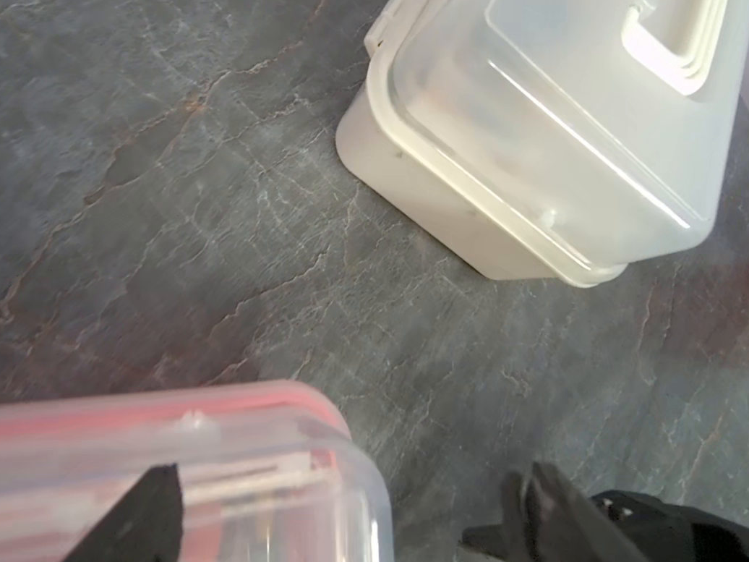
Question: Are the gripper and the lid at (x=570, y=60) aligned to within 0.05m?
Answer: nope

Question: Determine the axial distance between the fingertips and the lid at (x=570, y=60). Measure in m.
Answer: approx. 0.123m

